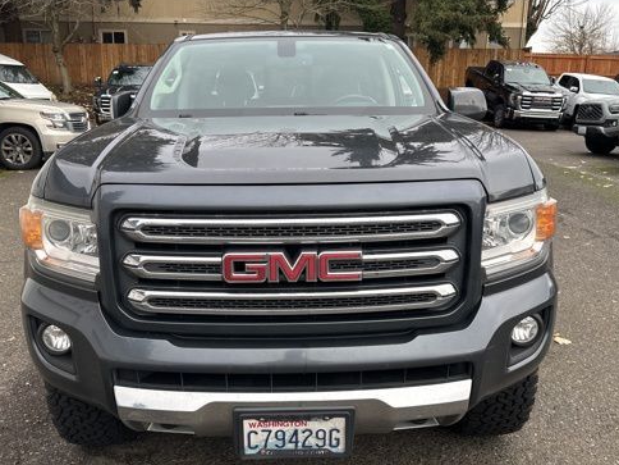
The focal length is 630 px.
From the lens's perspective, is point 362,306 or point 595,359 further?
point 595,359

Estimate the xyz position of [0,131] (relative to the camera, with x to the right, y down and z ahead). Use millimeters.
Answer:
(-5545, -1813, 11207)

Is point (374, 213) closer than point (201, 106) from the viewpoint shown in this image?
Yes

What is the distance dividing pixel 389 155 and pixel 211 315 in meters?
0.84

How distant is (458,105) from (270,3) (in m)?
26.7

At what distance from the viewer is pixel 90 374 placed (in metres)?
2.13

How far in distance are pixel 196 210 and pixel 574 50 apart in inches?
2344

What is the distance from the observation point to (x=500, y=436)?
297 cm

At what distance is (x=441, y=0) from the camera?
82.8ft

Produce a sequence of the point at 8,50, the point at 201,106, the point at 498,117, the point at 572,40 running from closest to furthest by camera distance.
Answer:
the point at 201,106 < the point at 498,117 < the point at 8,50 < the point at 572,40

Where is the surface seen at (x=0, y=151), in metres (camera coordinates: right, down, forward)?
(-5.54, -1.44, 11.19)

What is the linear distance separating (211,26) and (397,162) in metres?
32.6

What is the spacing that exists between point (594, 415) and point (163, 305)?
7.60 ft

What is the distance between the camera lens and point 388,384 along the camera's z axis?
81.4 inches

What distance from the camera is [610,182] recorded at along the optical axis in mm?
10220

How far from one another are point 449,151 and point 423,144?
0.14 metres

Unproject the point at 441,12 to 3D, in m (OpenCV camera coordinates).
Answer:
(5.20, -8.65, 24.96)

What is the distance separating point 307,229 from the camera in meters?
2.02

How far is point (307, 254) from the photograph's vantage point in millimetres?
2029

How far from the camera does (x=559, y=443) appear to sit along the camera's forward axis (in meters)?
2.94

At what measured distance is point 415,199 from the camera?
2046 mm

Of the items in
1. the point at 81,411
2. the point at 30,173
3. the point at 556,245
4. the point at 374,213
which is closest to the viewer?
the point at 374,213

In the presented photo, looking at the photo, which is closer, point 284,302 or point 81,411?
point 284,302
